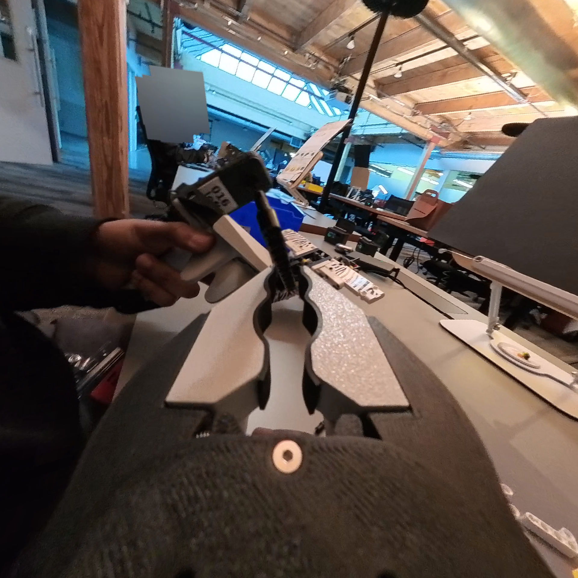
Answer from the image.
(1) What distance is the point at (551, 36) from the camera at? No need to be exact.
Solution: ~249 cm
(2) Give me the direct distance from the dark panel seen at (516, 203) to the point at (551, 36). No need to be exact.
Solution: ~393 cm
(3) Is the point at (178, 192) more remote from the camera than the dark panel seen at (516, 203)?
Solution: No
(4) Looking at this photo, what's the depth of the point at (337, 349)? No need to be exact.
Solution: ~8 cm
